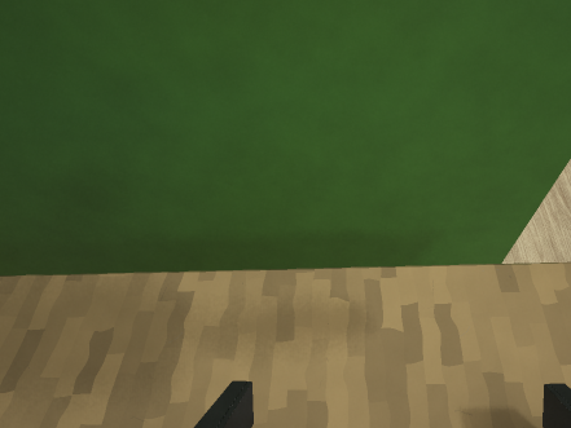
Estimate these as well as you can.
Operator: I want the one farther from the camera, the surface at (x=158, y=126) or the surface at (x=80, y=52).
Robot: The surface at (x=158, y=126)
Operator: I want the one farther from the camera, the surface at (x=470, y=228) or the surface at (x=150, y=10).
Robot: The surface at (x=470, y=228)
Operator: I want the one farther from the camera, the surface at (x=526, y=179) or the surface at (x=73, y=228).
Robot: The surface at (x=73, y=228)
